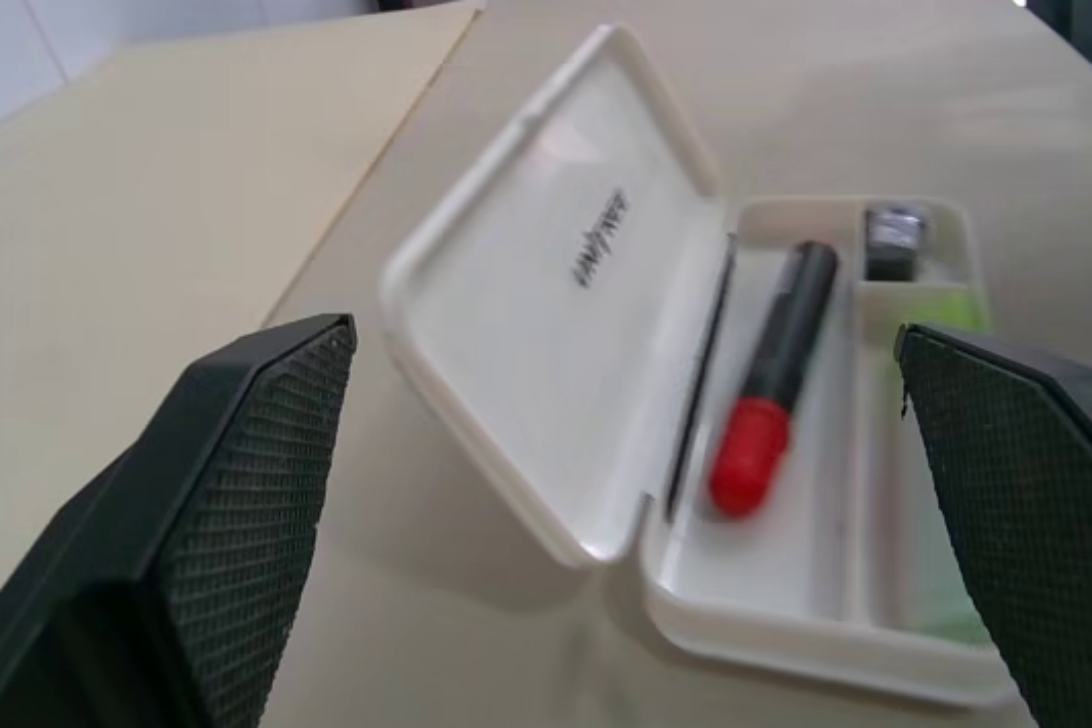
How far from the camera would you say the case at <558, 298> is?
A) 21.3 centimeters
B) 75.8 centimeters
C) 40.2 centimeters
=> A) 21.3 centimeters
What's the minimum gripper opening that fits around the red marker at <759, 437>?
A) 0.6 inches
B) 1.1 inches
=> A) 0.6 inches
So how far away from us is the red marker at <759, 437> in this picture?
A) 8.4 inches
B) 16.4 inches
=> A) 8.4 inches
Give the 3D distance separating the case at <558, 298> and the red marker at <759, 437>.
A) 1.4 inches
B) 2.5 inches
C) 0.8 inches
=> B) 2.5 inches
